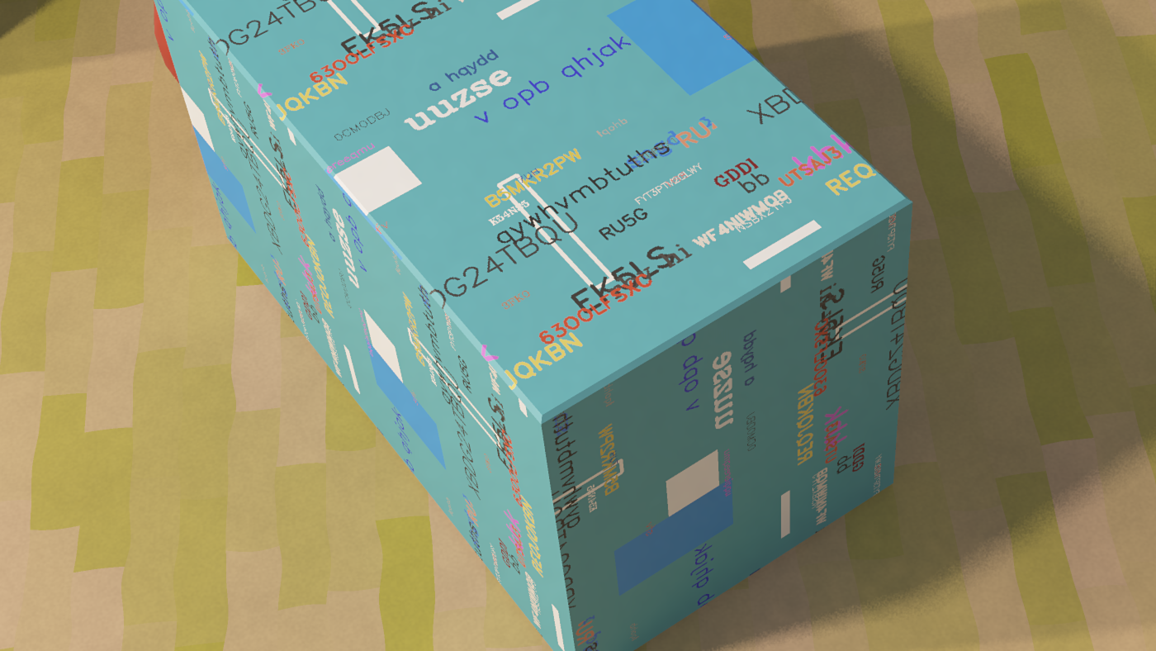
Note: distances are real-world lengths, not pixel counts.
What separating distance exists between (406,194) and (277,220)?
2.43 inches

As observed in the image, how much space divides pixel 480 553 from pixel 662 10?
10.4 centimetres

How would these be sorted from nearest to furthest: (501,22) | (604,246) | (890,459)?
(604,246)
(501,22)
(890,459)

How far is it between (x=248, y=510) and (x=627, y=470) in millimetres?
98

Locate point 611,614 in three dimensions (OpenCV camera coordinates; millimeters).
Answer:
(6, 49, 373)

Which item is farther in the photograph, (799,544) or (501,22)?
(799,544)

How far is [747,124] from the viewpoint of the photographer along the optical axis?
1.164 ft

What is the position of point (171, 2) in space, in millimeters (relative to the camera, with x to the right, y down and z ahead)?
(-73, -58, 390)

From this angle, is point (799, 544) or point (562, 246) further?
point (799, 544)

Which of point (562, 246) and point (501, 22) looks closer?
point (562, 246)

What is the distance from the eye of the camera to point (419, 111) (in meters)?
0.362

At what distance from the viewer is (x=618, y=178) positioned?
0.350 meters

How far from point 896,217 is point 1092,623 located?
90 millimetres

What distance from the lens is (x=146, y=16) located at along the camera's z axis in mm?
499

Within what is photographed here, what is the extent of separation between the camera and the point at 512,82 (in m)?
0.365

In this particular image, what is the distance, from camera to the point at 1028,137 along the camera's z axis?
1.497 feet

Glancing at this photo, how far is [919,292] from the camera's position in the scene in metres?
0.433

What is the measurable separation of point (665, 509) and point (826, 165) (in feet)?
0.205

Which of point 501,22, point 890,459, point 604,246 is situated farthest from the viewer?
point 890,459

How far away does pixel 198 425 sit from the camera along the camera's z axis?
16.77 inches

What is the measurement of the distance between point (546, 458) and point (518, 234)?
38 mm

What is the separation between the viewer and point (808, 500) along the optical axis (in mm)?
389

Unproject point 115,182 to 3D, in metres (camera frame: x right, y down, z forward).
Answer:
(-0.099, -0.030, 0.468)
